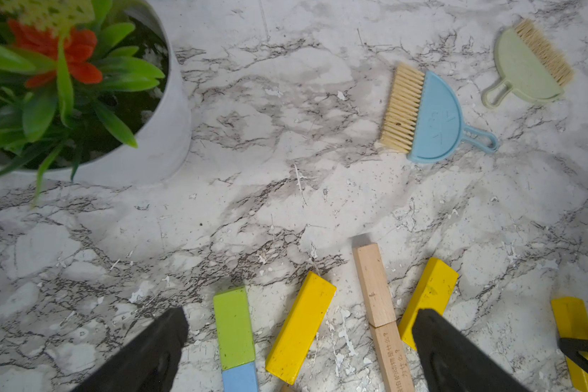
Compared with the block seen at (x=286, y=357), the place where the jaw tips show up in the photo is higher.
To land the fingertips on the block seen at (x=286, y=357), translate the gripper 11 mm to the left, 148 mm down and 68 mm forward.
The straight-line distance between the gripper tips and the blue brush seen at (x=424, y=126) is 290 mm.
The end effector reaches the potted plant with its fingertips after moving 102 mm to the left, 70 mm up and 49 mm forward.
